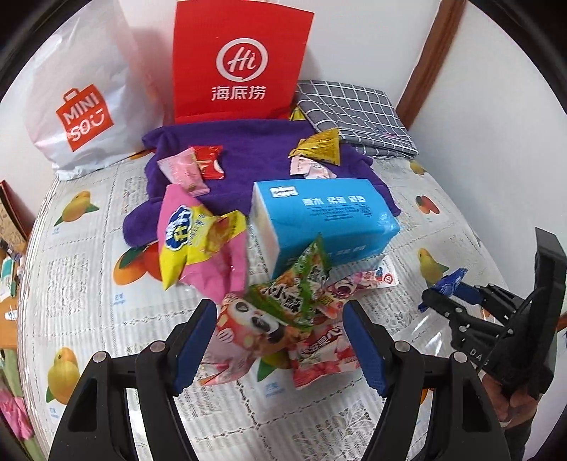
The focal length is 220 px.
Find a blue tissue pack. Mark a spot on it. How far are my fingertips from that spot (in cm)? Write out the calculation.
Where the fingertips would meet: at (279, 303), depth ≈ 13.1 cm
Blue tissue pack: at (353, 218), depth ≈ 21.0 cm
Forward = object depth - fingertip depth = 21.0 - 13.1 = 7.9 cm
Right of the fingertips ≈ 7.4 cm
Down from the fingertips ≈ -6.3 cm
Total distance = sqrt(forward^2 + right^2 + down^2) = sqrt(7.9^2 + 7.4^2 + (-6.3)^2) = 12.5 cm
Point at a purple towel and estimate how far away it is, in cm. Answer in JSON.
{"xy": [257, 148], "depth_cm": 35.0}
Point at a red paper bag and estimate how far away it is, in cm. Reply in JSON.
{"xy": [213, 85], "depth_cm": 27.8}
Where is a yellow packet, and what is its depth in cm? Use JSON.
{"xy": [321, 146], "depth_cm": 32.8}
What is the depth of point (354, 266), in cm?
25.1
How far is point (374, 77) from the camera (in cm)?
44.5
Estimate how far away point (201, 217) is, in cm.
16.8
